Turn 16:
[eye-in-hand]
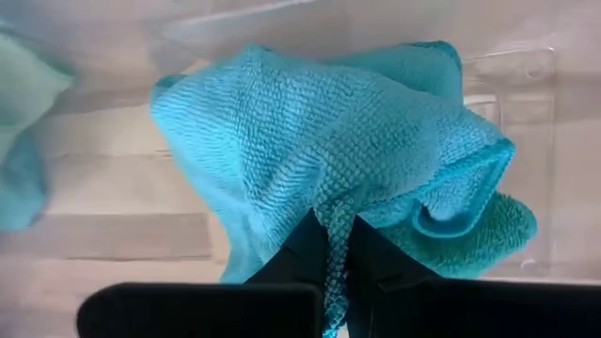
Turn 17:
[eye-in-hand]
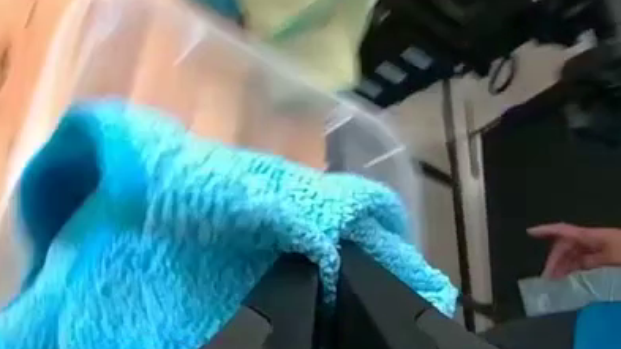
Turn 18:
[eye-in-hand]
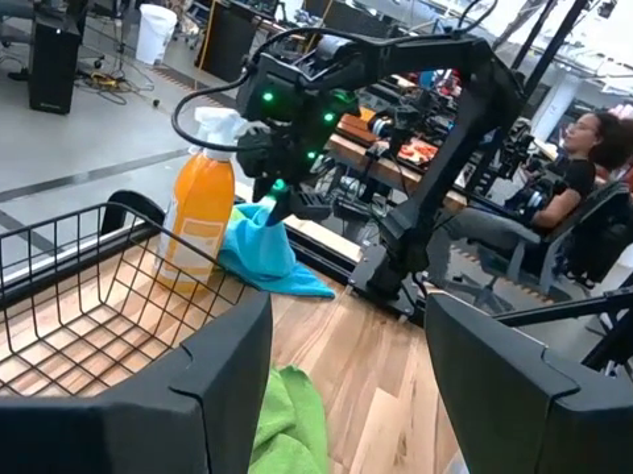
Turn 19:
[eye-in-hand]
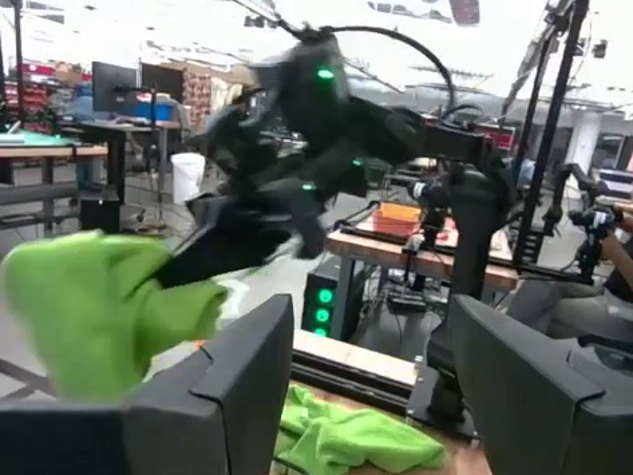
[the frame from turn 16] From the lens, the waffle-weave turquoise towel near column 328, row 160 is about 0.100 metres away.
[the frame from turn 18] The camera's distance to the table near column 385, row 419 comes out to 0.543 metres.
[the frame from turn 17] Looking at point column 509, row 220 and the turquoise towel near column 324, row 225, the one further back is point column 509, row 220.
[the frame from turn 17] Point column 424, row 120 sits 2.365 metres from the camera.
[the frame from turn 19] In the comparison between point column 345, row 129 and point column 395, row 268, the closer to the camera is point column 345, row 129.
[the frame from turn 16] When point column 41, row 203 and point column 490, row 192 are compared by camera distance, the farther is point column 41, row 203.
